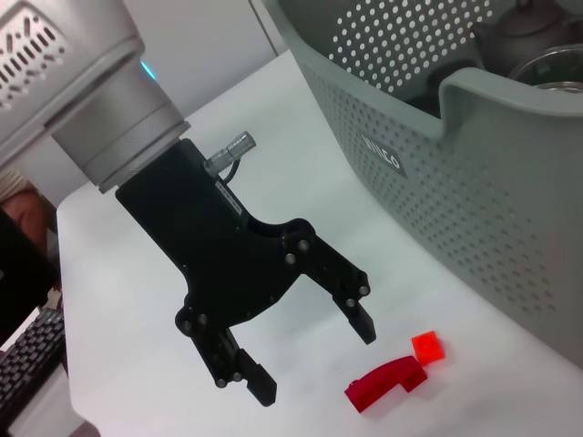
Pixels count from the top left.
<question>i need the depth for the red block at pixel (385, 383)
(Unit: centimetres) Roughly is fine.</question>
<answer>approx. 34 centimetres</answer>
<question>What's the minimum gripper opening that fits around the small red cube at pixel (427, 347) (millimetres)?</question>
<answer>approx. 17 millimetres</answer>
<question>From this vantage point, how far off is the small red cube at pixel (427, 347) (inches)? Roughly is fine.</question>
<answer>approx. 13 inches</answer>
